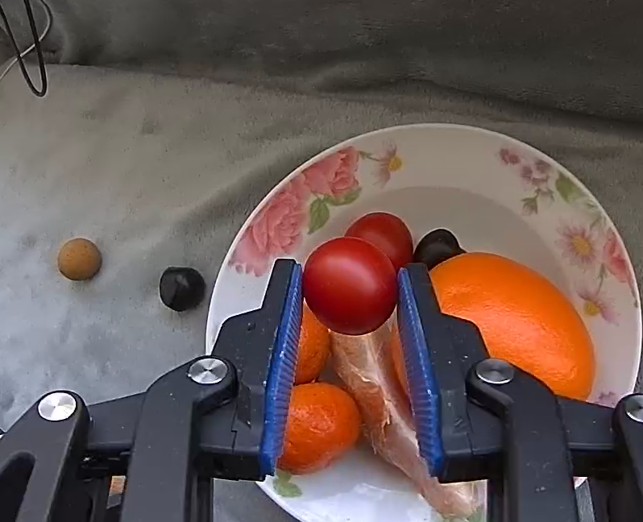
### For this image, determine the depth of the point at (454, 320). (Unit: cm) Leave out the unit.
10.2

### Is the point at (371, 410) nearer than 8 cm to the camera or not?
no

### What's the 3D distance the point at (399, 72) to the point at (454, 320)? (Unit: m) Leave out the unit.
0.192

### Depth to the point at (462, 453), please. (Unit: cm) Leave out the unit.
7.2

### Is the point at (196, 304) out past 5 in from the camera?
yes

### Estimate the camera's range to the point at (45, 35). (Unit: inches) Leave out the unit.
14.8

